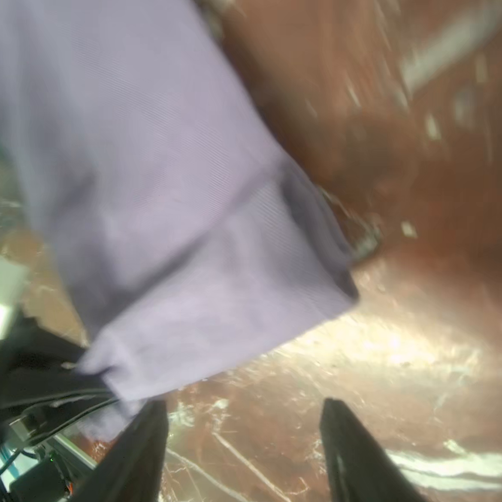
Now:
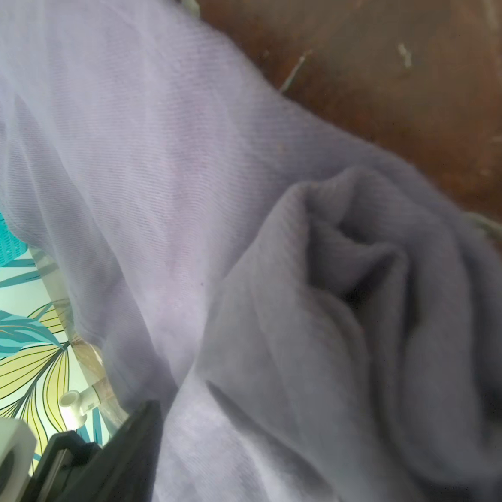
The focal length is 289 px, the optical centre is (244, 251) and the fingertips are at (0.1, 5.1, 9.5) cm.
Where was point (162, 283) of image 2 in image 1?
[136, 196]
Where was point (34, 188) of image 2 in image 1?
[11, 82]
